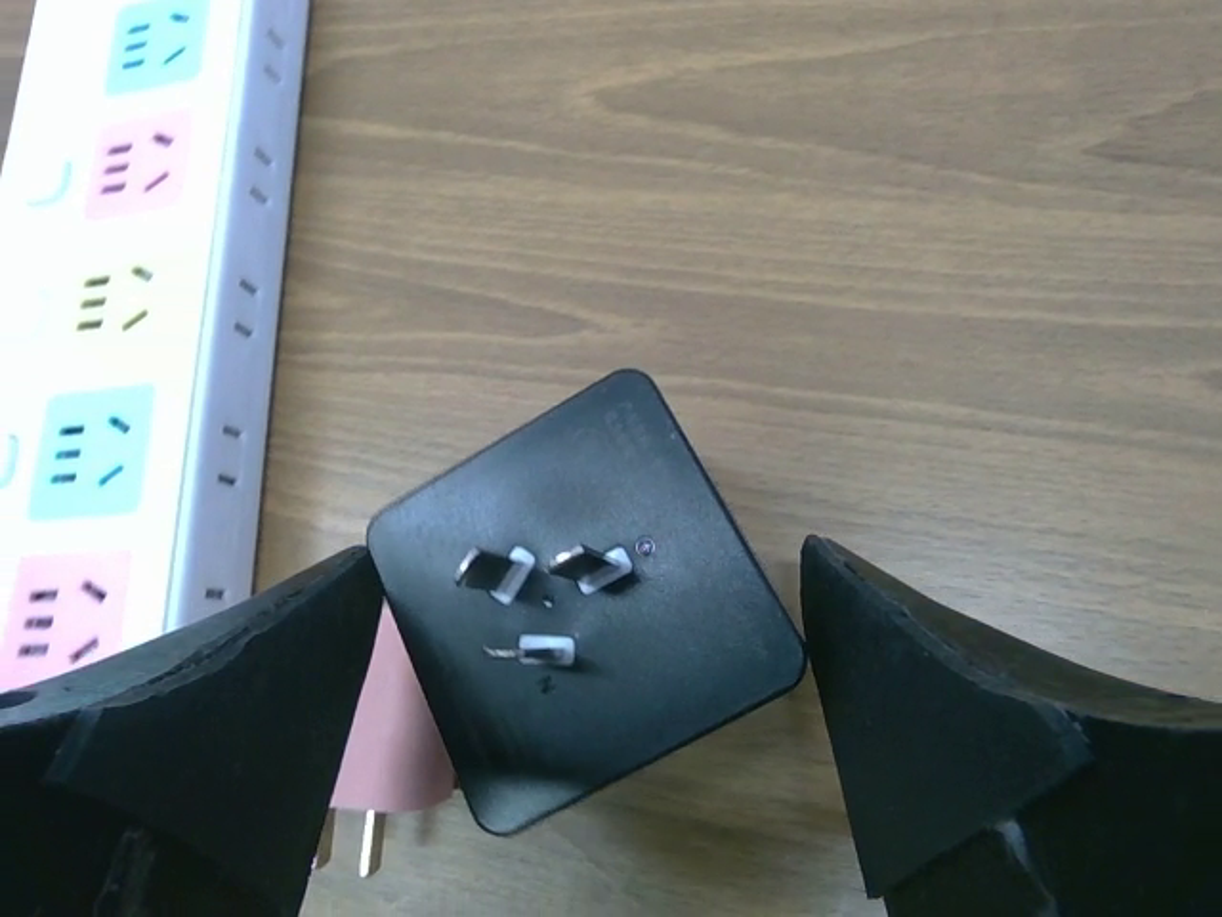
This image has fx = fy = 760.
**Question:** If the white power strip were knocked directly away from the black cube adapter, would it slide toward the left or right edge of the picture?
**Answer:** left

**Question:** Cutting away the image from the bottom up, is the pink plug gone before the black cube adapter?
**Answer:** yes

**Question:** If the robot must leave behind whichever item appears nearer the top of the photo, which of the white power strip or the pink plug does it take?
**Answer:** the pink plug

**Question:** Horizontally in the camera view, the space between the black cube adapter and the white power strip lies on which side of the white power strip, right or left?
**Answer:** right

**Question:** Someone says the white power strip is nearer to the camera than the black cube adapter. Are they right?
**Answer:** no

